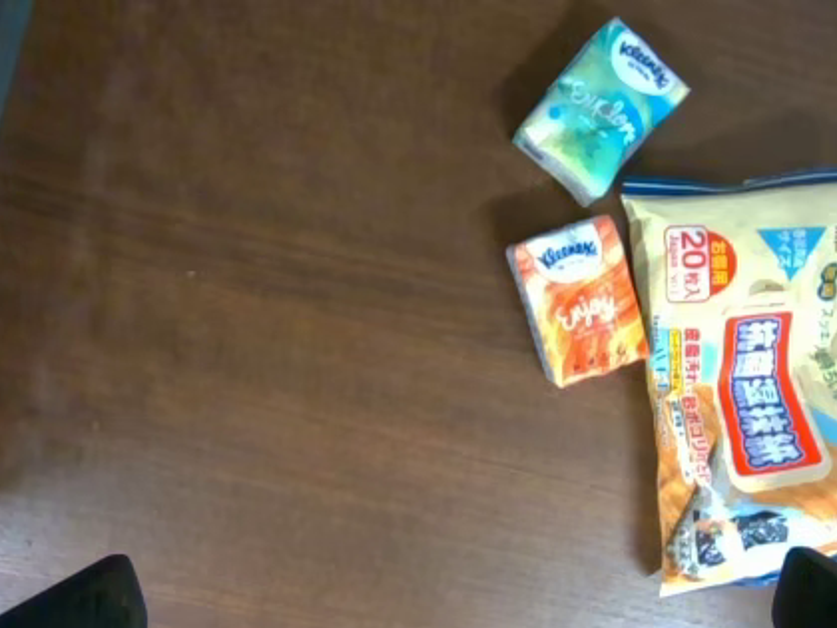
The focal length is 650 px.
Q1. If the camera pans right, will the orange pack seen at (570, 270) drift toward the middle of the frame?
A1. yes

Q2. Starting from the centre of the picture, which direction leads away from the orange pack, left or right?
A2. left

